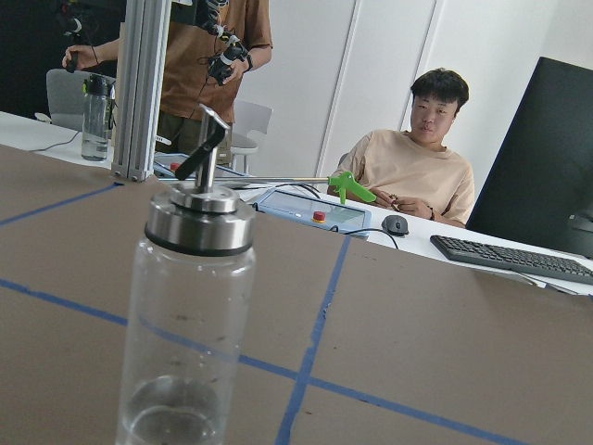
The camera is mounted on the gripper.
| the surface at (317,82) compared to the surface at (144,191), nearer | The surface at (144,191) |
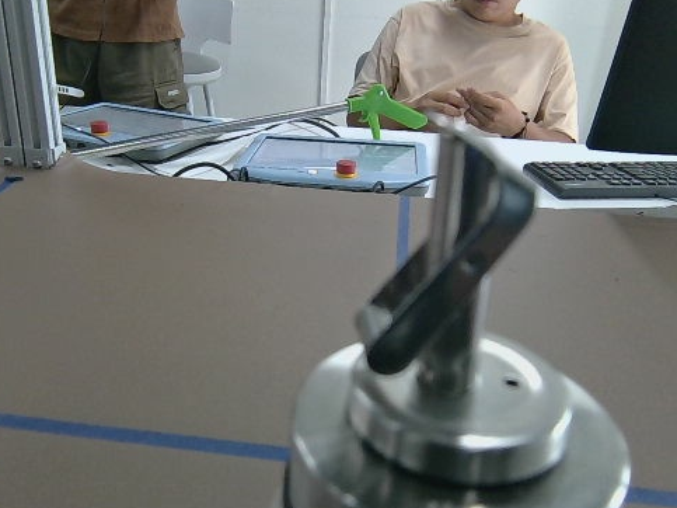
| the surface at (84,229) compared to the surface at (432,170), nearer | The surface at (84,229) |
